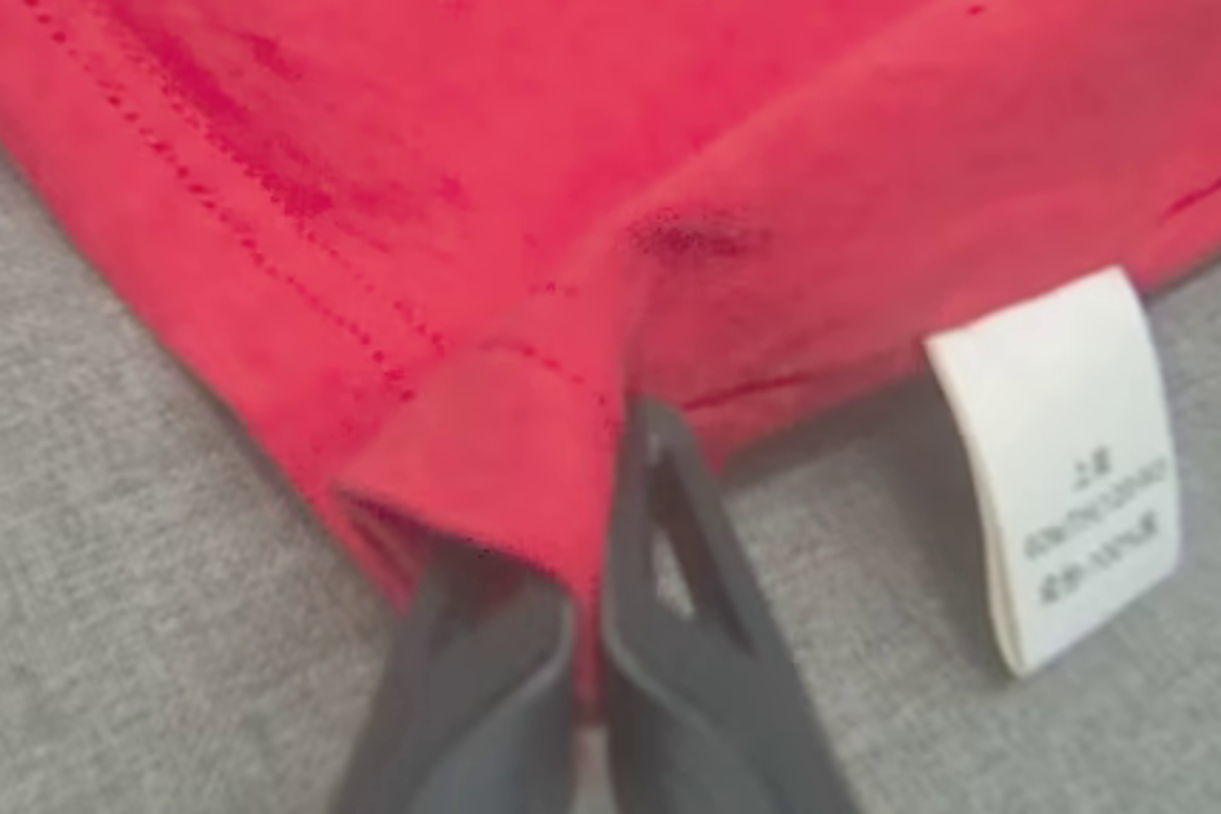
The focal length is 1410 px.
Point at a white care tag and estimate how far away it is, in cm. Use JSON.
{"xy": [1048, 365], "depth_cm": 12.0}
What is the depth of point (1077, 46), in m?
0.142
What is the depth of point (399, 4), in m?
0.144
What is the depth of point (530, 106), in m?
0.141
